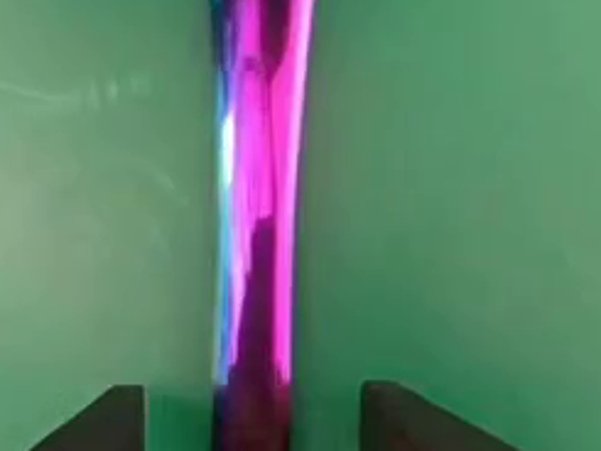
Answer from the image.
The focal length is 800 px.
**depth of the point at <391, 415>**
9.6 centimetres

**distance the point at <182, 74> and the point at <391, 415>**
5.2 centimetres

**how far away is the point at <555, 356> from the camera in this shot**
10.4 centimetres

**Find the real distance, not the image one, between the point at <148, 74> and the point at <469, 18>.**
4.3 centimetres

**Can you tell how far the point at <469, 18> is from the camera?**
10.9 centimetres

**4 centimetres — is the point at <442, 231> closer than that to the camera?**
No

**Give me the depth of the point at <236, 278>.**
10.1 centimetres

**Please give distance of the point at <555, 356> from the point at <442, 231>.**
2.1 centimetres

